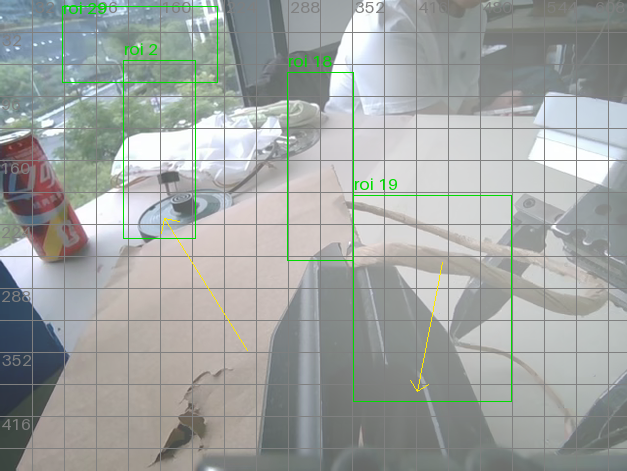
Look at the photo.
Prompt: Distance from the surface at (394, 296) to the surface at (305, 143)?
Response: ~24.3 inches

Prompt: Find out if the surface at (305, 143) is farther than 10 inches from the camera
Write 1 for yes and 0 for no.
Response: 1

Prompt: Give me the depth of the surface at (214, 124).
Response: ~25.8 inches

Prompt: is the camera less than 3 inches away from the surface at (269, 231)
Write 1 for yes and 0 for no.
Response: 0

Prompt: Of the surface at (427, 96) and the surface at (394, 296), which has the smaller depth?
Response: The surface at (394, 296)

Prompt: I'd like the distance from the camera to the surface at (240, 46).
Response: ~39.6 inches

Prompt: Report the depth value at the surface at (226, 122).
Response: ~26.0 inches

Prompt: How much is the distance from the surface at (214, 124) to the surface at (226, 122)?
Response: ~0.9 inches

